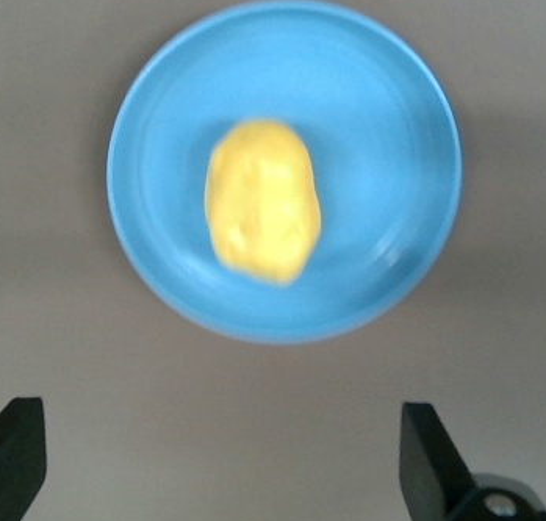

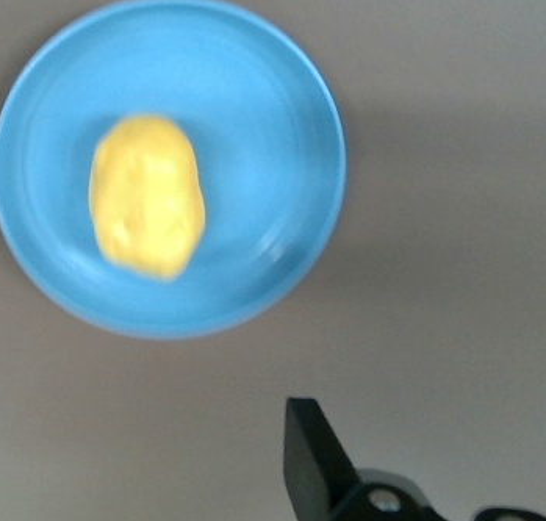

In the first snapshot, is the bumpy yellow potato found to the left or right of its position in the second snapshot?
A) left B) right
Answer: B) right
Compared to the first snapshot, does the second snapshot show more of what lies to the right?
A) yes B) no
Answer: A) yes
